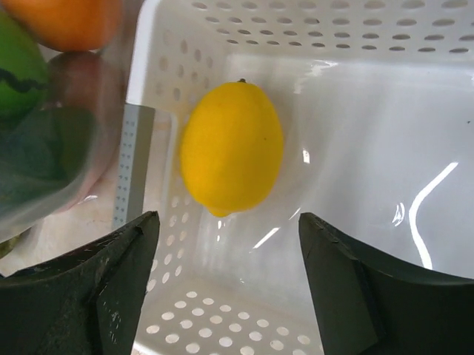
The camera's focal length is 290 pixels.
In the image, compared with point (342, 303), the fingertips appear higher.
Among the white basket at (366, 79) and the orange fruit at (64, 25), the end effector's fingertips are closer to the white basket.
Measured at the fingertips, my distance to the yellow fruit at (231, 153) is 1.5 inches.
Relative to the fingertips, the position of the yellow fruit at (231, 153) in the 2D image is higher.
